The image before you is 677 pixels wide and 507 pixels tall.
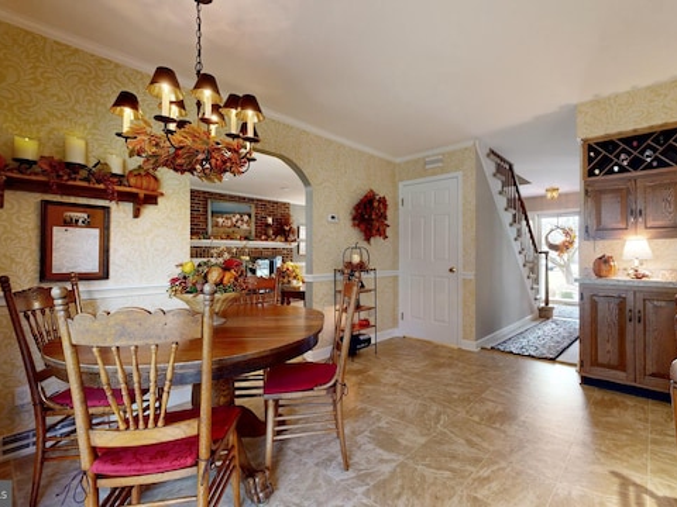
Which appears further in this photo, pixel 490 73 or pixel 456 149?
pixel 456 149

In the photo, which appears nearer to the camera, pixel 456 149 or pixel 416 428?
pixel 416 428

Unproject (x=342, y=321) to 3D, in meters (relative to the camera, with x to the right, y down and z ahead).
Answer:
(0.04, 0.44, 2.12)

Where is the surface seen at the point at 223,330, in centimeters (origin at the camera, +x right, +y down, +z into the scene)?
(-58, 40, 181)

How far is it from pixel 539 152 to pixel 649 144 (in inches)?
73.5

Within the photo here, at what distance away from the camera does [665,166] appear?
245 centimetres

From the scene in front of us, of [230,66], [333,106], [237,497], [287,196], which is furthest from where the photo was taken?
[287,196]

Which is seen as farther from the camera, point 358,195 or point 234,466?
point 358,195

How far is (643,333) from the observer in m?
2.35

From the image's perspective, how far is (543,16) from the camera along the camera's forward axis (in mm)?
1835

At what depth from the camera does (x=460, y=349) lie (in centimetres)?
392

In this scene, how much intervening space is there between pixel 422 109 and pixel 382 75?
0.73 meters

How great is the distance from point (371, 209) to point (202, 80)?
2690 mm

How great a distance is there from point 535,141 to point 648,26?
2163 mm

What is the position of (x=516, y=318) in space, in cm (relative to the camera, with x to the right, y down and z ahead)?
(285, 104, 487)

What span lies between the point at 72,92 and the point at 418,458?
10.6 ft

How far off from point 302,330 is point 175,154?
3.73ft

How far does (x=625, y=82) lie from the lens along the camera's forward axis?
243 centimetres

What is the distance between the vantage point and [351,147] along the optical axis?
4253 millimetres

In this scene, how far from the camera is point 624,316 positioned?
8.06 feet

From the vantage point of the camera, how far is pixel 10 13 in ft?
7.34

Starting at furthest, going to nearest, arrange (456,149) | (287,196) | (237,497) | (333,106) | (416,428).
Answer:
(287,196) > (456,149) > (333,106) > (416,428) > (237,497)

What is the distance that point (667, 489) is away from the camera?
1.43m
